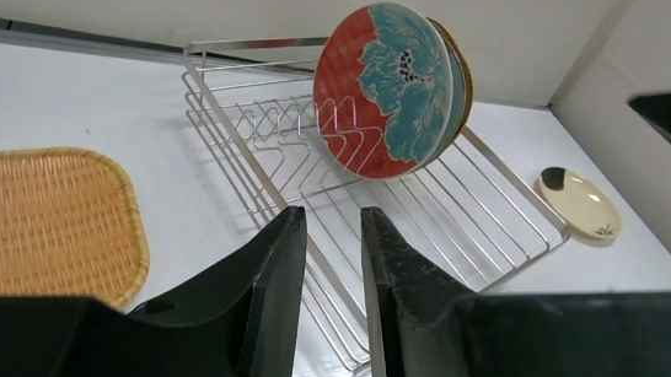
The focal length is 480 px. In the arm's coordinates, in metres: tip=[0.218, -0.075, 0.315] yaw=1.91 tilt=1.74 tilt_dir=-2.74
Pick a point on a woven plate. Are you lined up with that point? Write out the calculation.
Woven plate: pixel (33, 222)
Going straight down, the gripper lands: below the picture
Gap right in the picture: about -0.190 m
Gap up in the picture: about 0.186 m
Picture right, in the arm's axes = (cos(yaw), sin(yaw)) = (cos(1.91), sin(1.91)) = (-0.333, 0.943)
Picture up, in the arm's axes = (-sin(yaw), cos(yaw)) = (-0.943, -0.333)
Move = gap right * picture right + gap up * picture up = -0.190 * (-0.333, 0.943) + 0.186 * (-0.943, -0.333) = (-0.112, -0.241) m
Target = tip + move = (0.218, -0.075) + (-0.112, -0.241) = (0.106, -0.316) m
Distance to move = sqrt((-0.112)^2 + (-0.241)^2) = 0.266 m
Lined up (within 0.02 m)? 0.266 >= 0.02, so no
